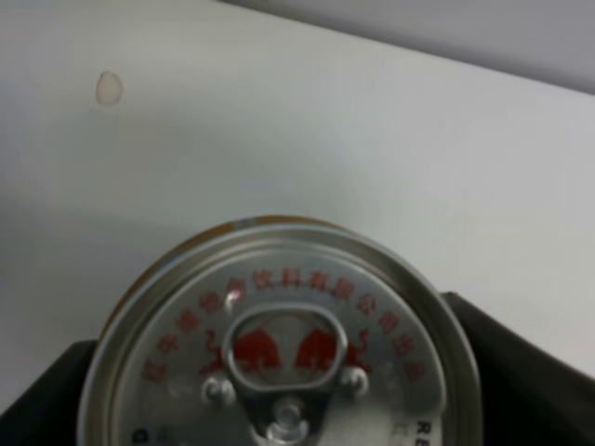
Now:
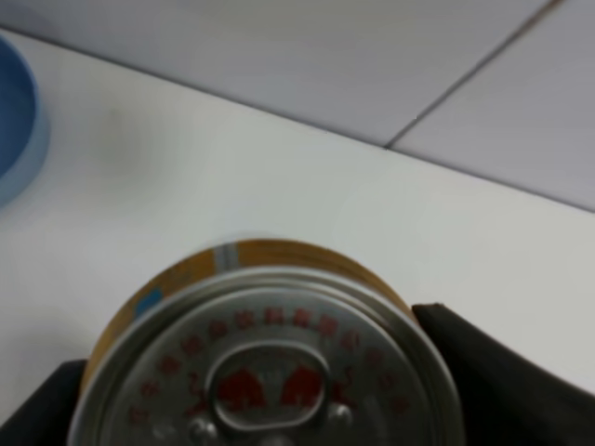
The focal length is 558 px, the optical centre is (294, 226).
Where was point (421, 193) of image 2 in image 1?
out of view
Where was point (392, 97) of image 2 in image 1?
out of view
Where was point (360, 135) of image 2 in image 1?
out of view
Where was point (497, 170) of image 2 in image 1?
out of view
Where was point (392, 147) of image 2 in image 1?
out of view
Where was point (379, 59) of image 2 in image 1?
out of view
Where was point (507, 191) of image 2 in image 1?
out of view
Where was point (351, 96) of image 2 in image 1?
out of view
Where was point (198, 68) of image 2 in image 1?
out of view
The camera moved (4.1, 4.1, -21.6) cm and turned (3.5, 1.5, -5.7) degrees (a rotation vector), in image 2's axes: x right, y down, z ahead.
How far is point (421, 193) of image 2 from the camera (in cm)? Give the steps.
Match in image 1: out of view, so can't triangulate
Depth by eye ≈ 37.8 cm
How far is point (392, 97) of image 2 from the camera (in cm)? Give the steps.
Match in image 1: out of view, so can't triangulate
Depth by eye ≈ 29.9 cm
